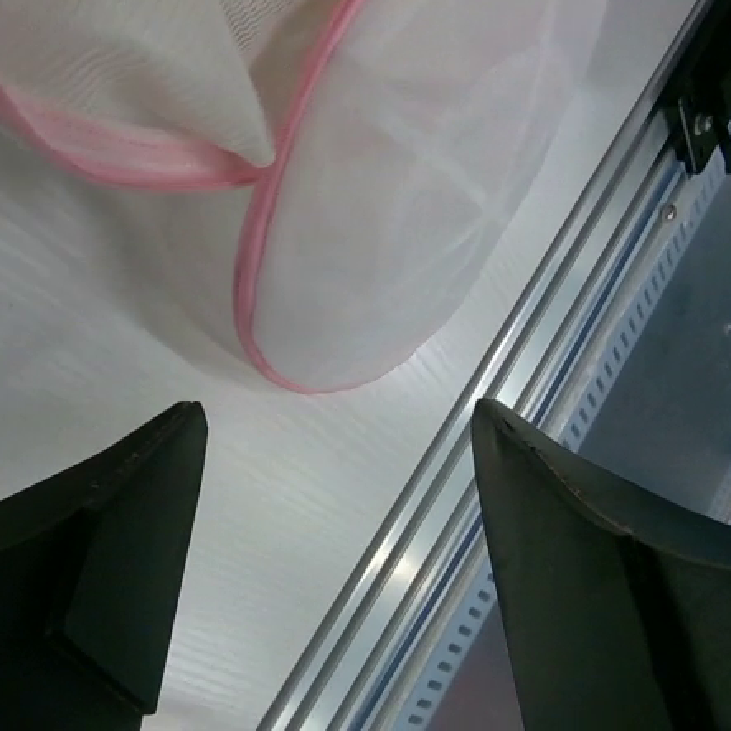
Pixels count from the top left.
(1) How far is the laundry bag at pixel (368, 103) beyond where the jaws currently end, along the gripper axis?
a. 3.2 centimetres
b. 1.3 centimetres
c. 4.9 centimetres
d. 2.0 centimetres
Solution: c.
